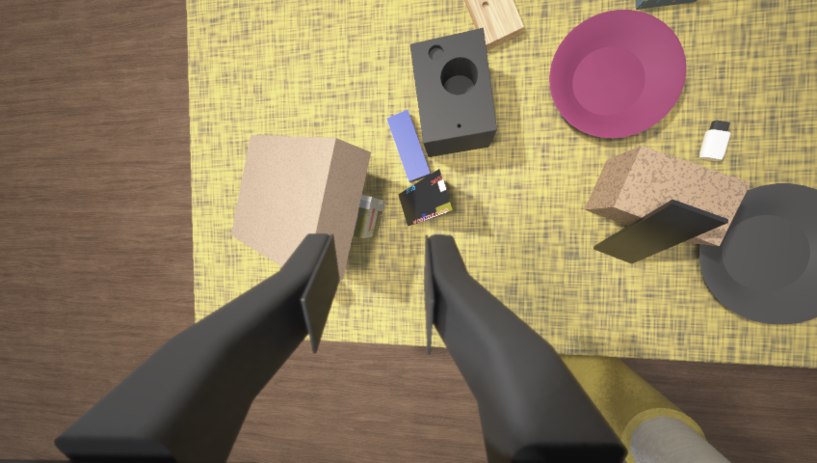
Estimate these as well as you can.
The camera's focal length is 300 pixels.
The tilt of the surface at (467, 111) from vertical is 90 degrees.
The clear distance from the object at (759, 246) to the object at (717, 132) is 0.041 m.
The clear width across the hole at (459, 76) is 0.039 m.
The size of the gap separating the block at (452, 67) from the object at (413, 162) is 0.005 m.
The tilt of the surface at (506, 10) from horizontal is 0 degrees.
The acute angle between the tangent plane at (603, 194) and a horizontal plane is 90 degrees.
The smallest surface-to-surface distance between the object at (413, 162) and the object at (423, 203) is 0.009 m.
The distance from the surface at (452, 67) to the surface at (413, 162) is 0.114 m.
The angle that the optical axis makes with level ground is 82 degrees.
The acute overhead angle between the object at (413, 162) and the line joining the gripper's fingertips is 70 degrees.
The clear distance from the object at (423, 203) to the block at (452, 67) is 0.031 m.
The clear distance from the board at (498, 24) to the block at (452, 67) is 0.016 m.
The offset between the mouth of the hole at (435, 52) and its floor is 0.007 m.
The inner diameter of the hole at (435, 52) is 0.016 m.
